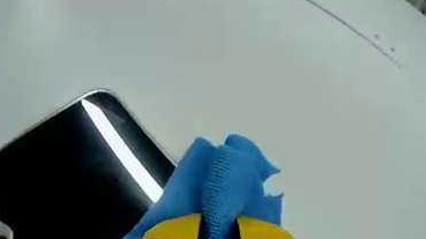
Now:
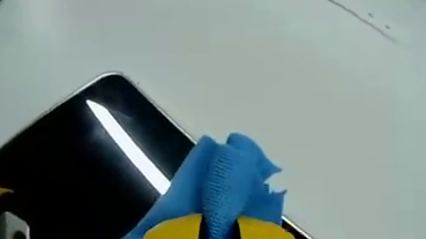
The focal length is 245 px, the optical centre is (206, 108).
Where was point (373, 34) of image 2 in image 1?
[374, 52]
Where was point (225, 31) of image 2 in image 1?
[224, 42]
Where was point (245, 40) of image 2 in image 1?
[244, 53]
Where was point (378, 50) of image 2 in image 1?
[378, 69]
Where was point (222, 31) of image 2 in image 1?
[221, 42]
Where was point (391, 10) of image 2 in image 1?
[393, 28]
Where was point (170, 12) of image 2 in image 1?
[168, 17]
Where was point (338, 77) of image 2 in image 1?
[337, 97]
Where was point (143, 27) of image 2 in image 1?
[140, 31]
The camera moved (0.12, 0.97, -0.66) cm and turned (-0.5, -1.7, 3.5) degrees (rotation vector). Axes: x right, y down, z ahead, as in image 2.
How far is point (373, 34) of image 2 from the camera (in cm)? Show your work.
In image 1: (374, 52)
Lens distortion: too large to triangulate
Estimated depth ≈ 28.6 cm
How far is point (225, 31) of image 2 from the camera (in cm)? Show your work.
In image 1: (224, 42)
Lens distortion: small
Corrected for the turn = (224, 42) rotated by (0.5, 1.7, -3.5) degrees = (227, 38)
Parallax in y = 38 - 31 = 7 px, too small to triangulate
Estimated depth ≈ 24.5 cm
